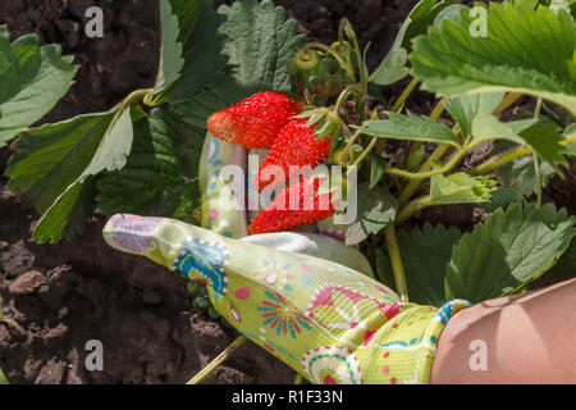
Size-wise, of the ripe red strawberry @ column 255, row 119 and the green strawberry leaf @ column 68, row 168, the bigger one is the green strawberry leaf.
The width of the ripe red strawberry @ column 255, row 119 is 26mm.
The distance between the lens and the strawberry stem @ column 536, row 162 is 430mm.
